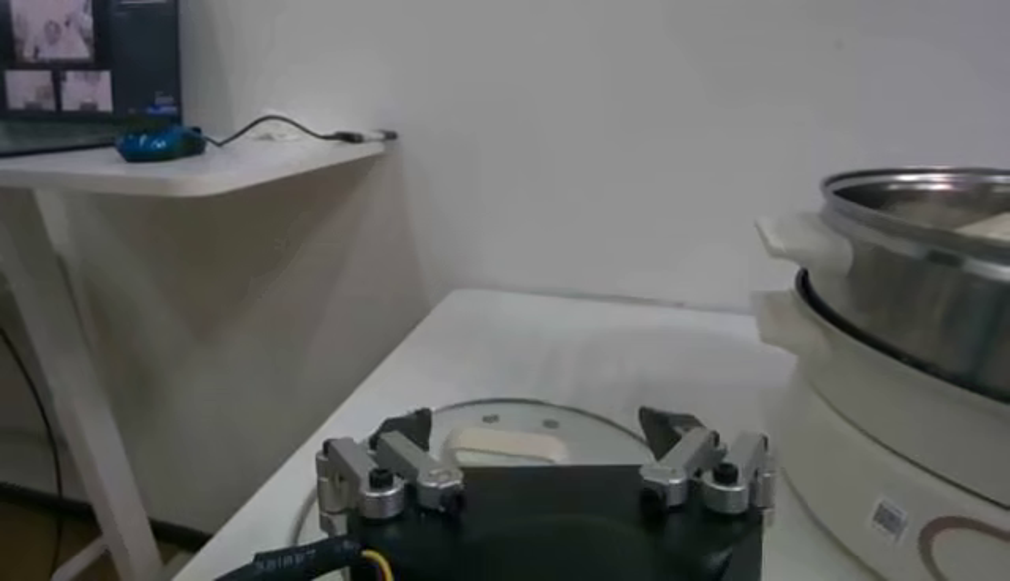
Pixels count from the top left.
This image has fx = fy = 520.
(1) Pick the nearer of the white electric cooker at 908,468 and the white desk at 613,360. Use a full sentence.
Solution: The white electric cooker at 908,468 and the white desk at 613,360 differ in depth, and the closer of them is the white electric cooker.
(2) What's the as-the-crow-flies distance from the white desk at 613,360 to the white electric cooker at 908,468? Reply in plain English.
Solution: Straight-line distance, the white desk at 613,360 to the white electric cooker at 908,468: 0.312 metres.
